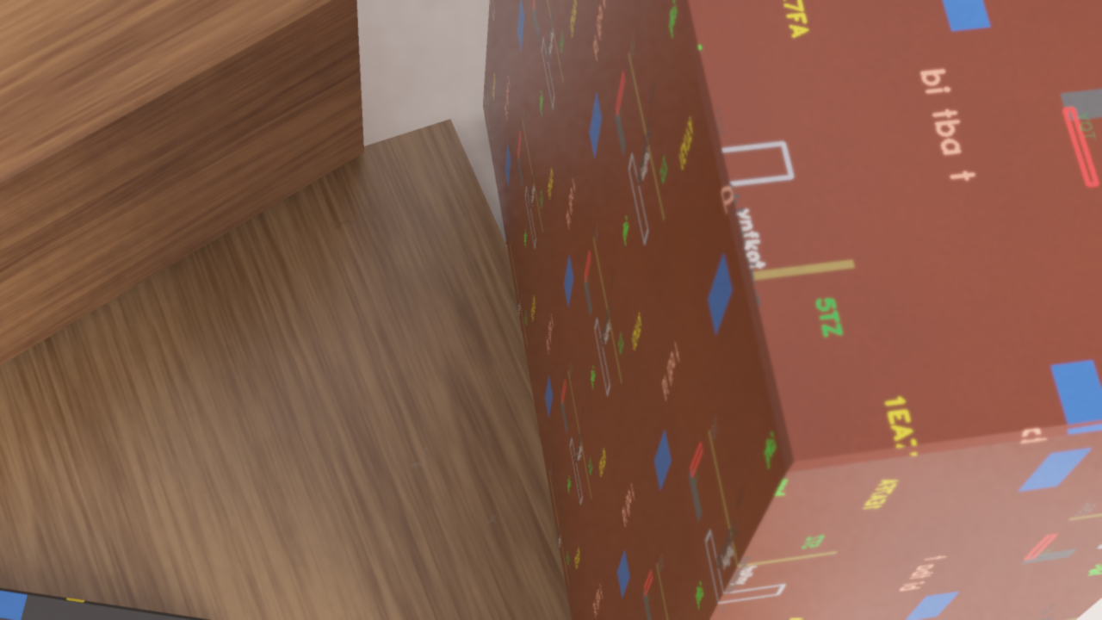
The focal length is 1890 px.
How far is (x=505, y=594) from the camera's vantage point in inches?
15.66

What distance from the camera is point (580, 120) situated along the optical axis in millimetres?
302

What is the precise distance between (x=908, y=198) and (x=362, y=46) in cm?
26.5

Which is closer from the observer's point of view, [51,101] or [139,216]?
[51,101]

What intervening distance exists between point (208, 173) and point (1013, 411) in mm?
239

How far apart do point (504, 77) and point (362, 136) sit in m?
0.048

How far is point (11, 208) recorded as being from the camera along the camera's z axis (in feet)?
1.193

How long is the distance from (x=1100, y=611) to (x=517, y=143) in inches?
6.33

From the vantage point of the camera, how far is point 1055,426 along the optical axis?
0.198 meters

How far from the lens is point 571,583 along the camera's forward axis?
1.275 ft

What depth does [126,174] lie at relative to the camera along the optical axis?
38.0 cm

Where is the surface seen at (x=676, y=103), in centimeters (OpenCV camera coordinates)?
(1.5, -2.5, 22.7)

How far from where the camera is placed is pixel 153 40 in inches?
14.51

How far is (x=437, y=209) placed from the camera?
435 mm

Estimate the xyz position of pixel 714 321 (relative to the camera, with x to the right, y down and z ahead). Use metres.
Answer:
(0.019, 0.001, 0.221)

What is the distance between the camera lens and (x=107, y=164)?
1.223ft

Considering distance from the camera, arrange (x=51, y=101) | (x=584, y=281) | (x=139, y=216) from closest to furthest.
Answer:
(x=584, y=281) → (x=51, y=101) → (x=139, y=216)

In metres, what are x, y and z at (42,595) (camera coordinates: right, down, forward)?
(-0.099, 0.055, 0.367)

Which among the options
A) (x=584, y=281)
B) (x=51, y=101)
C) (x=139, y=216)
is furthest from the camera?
(x=139, y=216)

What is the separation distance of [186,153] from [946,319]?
0.729 ft

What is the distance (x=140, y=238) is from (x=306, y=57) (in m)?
0.055

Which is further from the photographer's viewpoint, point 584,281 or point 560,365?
point 560,365

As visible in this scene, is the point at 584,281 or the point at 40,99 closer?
the point at 584,281
